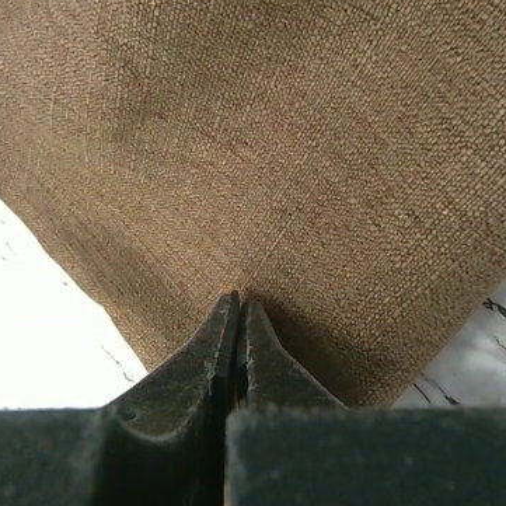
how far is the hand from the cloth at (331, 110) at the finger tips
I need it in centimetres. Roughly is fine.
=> 6
